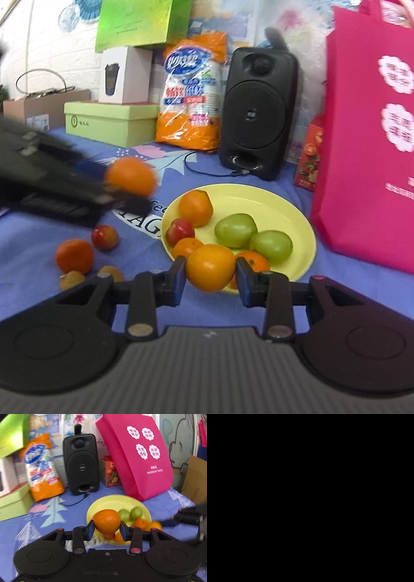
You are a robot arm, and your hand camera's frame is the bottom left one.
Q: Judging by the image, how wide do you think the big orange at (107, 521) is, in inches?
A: 1.5
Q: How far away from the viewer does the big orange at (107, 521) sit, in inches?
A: 5.1
